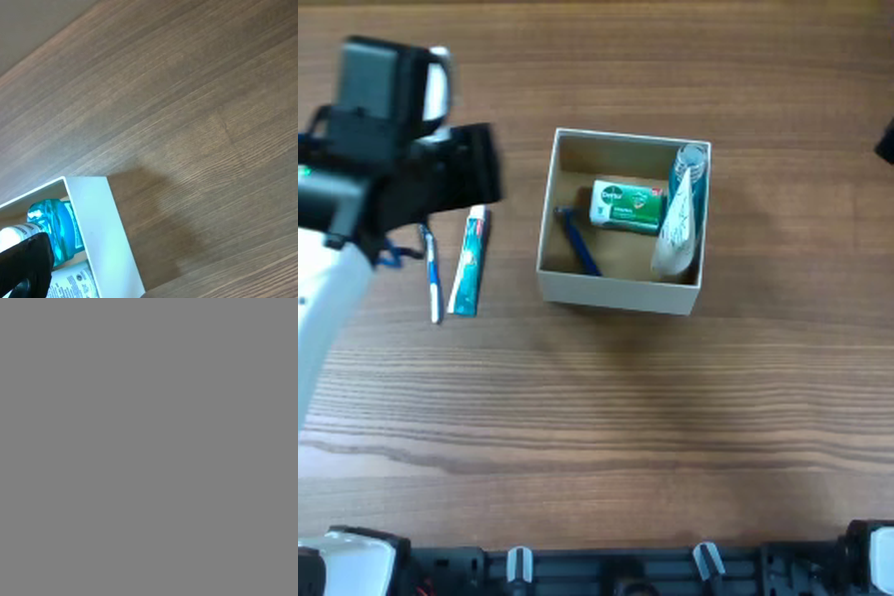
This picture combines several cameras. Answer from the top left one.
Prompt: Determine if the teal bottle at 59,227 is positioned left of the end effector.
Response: Yes.

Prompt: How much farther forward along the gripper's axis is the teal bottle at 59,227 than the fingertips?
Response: ~17 centimetres.

